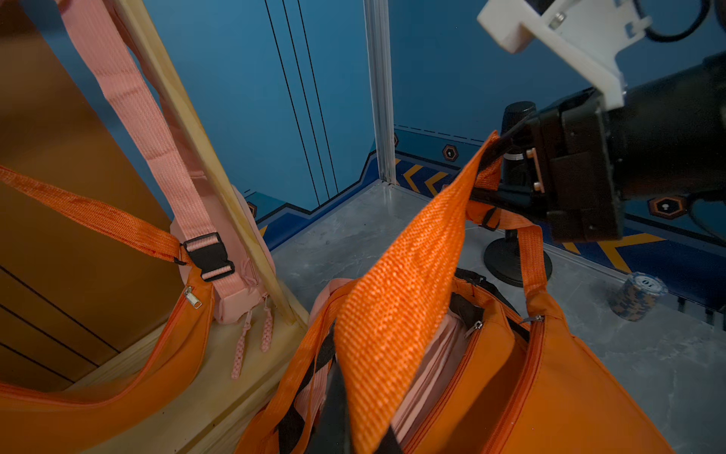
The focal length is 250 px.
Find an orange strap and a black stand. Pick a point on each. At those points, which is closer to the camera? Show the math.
Orange strap: at (84, 210), depth ≈ 25.2 cm
Black stand: at (503, 249), depth ≈ 51.7 cm
Depths: 25.2 < 51.7
Answer: orange strap
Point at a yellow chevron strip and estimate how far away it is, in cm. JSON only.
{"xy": [439, 175], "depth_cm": 73.3}
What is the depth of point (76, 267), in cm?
41.9
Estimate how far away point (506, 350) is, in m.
0.27
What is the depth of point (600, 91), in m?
0.13
